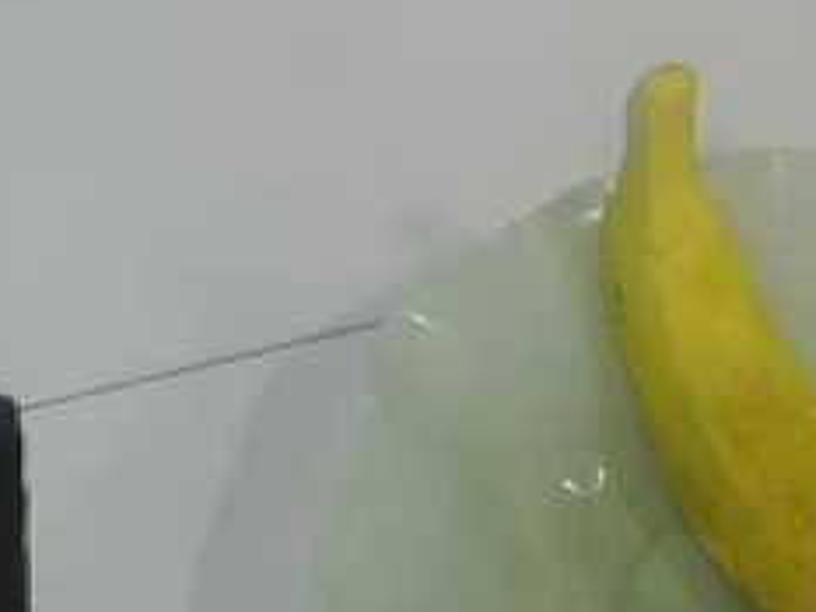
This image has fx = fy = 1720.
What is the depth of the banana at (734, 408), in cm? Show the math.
Actual size ≈ 4.0 cm
Opposite edges: (656, 443), (810, 375)
Size in the image = √((810 − 656)² + (443 − 375)²) = 168 px
Distance = focal length × actual size / size in the image = 1720 × 4.0 / 168 = 41.0 cm
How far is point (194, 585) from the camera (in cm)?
41.1
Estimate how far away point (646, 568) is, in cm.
40.8
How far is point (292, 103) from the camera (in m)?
0.54
